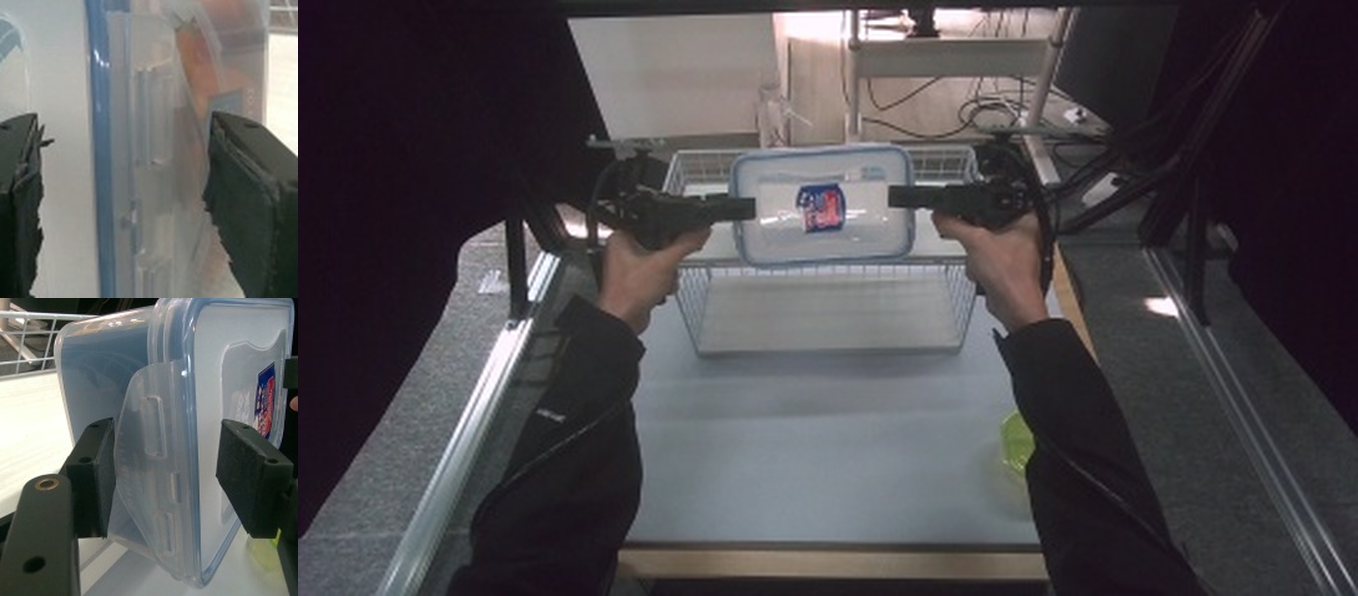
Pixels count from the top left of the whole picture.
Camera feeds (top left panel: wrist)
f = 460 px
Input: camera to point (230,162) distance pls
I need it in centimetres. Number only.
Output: 9.1
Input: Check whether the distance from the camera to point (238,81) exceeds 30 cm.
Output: Nope.
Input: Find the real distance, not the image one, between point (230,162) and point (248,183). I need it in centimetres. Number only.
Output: 0.8
